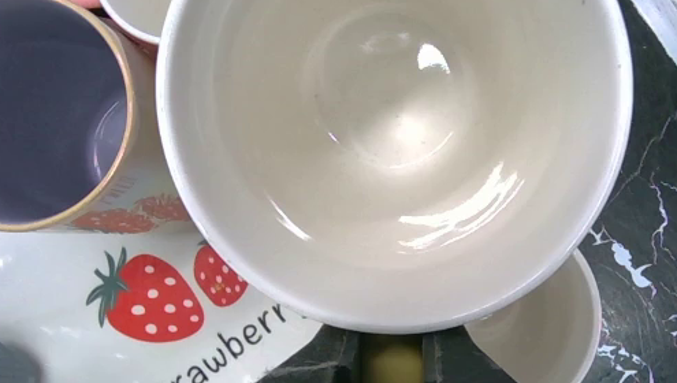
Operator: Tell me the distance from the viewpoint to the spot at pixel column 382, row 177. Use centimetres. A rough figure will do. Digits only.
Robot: 14
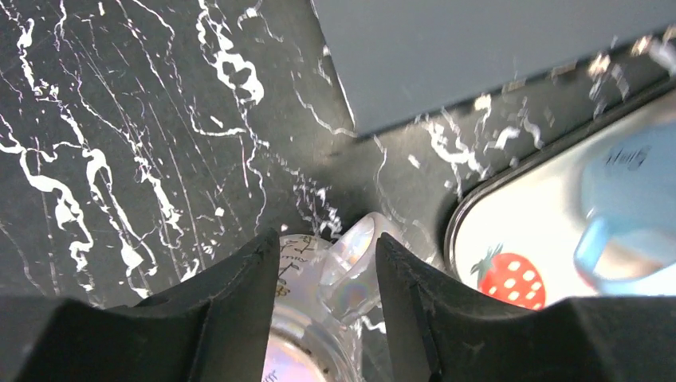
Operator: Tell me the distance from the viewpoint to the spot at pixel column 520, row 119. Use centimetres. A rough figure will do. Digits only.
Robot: 23
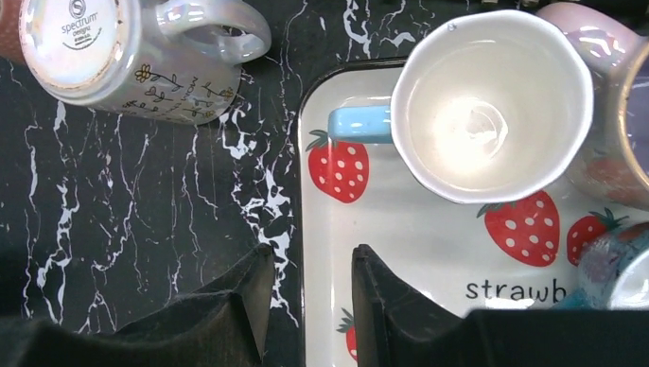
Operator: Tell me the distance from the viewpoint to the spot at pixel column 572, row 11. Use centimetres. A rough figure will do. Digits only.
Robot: 18
